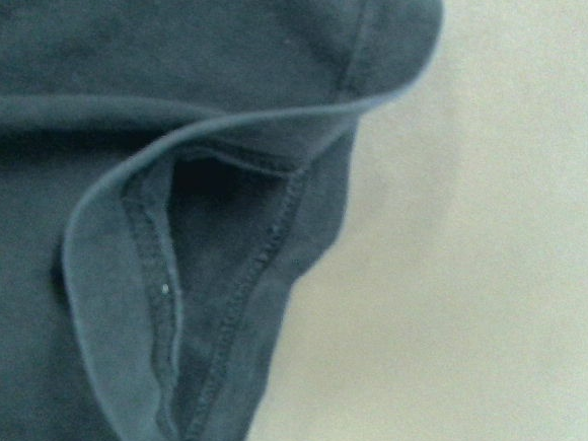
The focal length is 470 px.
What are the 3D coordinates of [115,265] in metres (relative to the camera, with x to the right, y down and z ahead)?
(-0.051, 0.013, 0.134)

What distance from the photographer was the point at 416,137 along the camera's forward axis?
0.158 m

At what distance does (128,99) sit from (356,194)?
0.247ft

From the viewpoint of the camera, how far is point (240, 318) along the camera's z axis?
145 mm

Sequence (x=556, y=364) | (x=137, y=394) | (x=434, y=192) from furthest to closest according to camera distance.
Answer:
(x=556, y=364)
(x=434, y=192)
(x=137, y=394)

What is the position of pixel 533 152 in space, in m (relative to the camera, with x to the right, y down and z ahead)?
(0.088, -0.025, 0.172)

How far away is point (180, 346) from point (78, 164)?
61 mm

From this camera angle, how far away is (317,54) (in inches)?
5.13

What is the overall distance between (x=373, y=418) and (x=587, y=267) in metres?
0.105

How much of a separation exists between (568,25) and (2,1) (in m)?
0.179

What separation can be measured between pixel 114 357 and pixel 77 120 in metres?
0.068

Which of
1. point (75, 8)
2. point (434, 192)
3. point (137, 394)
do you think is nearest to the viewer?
point (75, 8)

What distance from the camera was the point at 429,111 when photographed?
15.8 centimetres

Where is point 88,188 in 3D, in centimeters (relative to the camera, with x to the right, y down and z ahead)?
(-5.7, -0.9, 12.9)

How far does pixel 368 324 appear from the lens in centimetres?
16.4

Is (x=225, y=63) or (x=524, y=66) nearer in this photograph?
(x=225, y=63)

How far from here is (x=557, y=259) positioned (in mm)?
183

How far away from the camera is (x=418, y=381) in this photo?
0.174m

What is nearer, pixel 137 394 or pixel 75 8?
pixel 75 8

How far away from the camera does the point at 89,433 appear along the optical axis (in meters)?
0.141

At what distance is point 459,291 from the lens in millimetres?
173

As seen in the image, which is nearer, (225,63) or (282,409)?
(225,63)

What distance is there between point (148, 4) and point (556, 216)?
16.0 cm
